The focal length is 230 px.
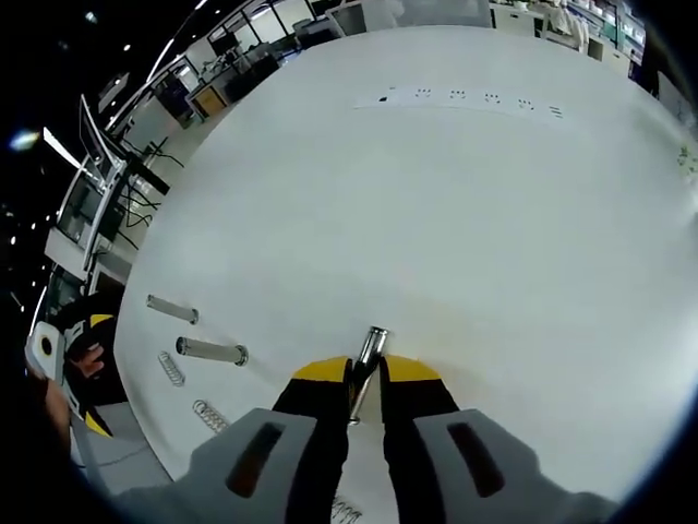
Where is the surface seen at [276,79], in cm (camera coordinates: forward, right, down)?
(49.4, -24.0, -52.2)

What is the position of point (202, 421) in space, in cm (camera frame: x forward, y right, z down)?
(13.8, -14.8, 15.5)

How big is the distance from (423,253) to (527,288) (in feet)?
0.233

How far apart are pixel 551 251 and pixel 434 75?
11.28 inches

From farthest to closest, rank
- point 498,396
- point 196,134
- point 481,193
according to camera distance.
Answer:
1. point 196,134
2. point 481,193
3. point 498,396

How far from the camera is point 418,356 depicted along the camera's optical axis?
118 millimetres

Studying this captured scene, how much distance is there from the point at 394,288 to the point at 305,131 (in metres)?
0.233

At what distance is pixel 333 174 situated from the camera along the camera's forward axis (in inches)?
7.96

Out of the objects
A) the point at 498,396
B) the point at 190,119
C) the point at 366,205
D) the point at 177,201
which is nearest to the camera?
the point at 498,396

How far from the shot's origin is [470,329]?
114mm

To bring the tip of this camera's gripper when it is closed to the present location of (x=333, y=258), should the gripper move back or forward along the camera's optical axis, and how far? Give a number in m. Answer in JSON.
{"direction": "forward", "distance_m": 0.038}

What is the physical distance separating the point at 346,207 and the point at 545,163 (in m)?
0.180

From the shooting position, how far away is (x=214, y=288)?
0.195m

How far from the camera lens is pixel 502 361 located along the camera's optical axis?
0.100 meters

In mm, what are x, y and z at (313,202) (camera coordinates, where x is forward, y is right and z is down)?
(195, -39, -48)

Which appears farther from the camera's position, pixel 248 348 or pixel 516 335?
pixel 248 348

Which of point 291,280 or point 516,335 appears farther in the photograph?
point 291,280

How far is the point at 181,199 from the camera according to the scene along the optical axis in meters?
0.333

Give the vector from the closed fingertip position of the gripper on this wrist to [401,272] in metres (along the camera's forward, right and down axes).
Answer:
(0.017, 0.023, -0.053)

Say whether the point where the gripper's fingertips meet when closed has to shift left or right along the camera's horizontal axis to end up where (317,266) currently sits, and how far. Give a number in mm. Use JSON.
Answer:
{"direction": "left", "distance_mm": 33}

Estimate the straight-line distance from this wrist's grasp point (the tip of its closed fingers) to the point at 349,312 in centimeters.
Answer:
3.3

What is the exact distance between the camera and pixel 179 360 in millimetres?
175

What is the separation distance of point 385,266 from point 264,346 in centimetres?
10.5

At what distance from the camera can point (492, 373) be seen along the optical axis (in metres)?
0.099

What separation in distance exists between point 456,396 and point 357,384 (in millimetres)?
56

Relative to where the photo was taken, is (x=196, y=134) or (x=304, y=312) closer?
(x=304, y=312)

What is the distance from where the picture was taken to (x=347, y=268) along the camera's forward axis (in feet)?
0.513
